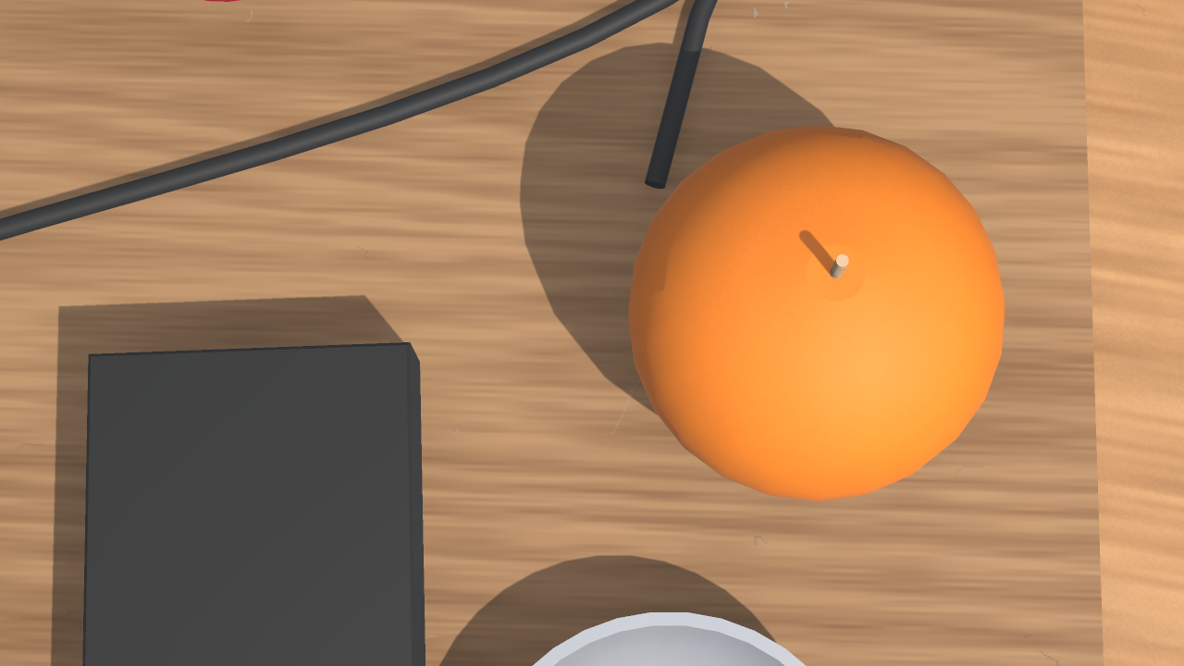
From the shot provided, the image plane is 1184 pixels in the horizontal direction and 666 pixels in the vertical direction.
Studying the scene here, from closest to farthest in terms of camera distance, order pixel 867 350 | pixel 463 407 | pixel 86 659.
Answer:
pixel 867 350
pixel 86 659
pixel 463 407

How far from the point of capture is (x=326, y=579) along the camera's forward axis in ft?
1.343

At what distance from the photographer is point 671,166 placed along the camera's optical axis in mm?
455

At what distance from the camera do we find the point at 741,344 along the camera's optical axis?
0.374 metres

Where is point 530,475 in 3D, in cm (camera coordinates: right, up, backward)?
(-1.5, -3.4, -43.9)

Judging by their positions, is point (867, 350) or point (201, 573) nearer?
point (867, 350)

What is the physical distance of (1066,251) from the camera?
0.450m

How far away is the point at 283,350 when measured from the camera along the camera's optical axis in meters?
0.420

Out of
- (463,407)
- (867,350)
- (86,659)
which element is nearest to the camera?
(867,350)

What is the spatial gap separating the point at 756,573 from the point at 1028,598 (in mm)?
64

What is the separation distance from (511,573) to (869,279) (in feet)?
0.390

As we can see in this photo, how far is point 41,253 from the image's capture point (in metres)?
0.451

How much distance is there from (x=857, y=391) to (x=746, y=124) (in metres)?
0.107

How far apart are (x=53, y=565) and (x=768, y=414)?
0.177 m

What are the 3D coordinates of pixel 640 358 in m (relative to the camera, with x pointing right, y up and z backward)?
(0.010, -0.005, -0.399)

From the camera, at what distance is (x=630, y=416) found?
0.442 metres

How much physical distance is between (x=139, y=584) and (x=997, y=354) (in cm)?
19.4

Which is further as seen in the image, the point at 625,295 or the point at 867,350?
the point at 625,295

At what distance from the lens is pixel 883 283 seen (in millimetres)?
372

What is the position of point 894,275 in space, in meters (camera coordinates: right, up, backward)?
(0.061, 0.012, -0.372)

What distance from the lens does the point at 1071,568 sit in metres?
0.435

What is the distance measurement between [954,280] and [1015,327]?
75 mm
